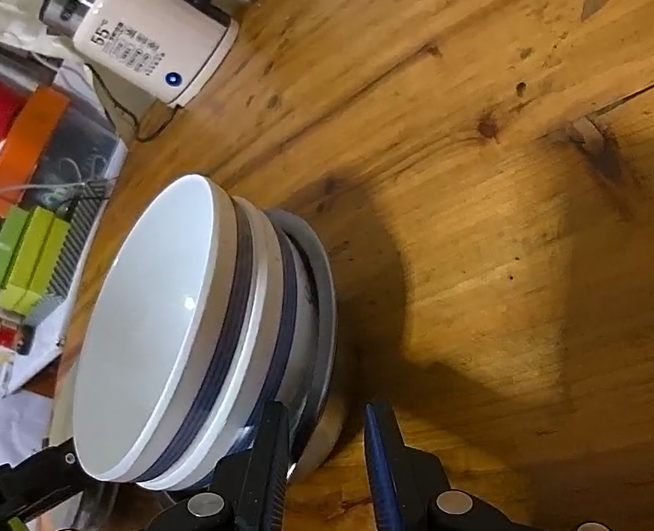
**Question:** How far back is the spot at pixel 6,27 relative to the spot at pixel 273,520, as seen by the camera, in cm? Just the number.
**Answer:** 46

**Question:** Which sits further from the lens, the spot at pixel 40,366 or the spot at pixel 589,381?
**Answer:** spot at pixel 40,366

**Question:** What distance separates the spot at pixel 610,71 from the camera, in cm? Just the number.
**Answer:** 14

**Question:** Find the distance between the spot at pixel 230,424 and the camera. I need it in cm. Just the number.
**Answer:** 12

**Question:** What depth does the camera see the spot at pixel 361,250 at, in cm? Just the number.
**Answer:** 20

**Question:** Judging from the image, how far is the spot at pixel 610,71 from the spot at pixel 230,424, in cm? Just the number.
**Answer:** 18

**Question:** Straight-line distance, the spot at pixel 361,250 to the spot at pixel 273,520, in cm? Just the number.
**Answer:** 13

